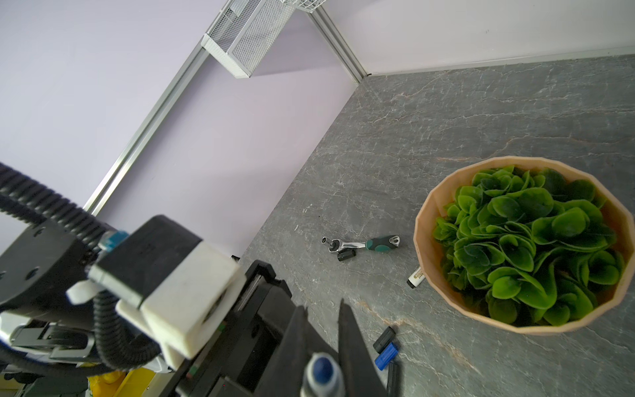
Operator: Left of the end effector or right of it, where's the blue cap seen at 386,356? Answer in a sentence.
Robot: That's right.
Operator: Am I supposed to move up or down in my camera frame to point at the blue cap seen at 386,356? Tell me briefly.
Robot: Looks like down.
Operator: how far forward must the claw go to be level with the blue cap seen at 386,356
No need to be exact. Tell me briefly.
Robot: Still 11 cm.
